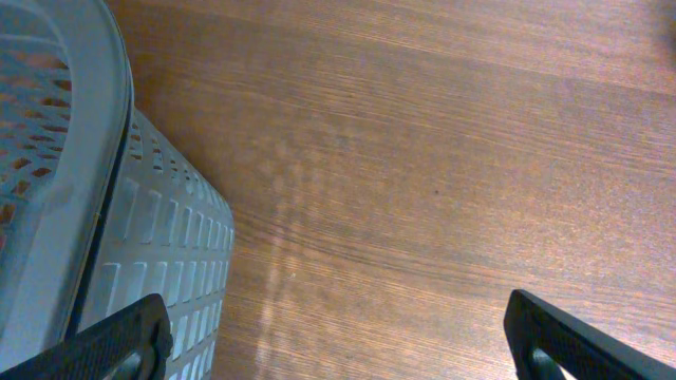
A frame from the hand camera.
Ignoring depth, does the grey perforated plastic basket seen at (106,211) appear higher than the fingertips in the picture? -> yes
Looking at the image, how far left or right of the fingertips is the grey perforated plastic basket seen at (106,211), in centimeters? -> left by 8.3
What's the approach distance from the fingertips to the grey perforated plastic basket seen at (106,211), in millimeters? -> 35
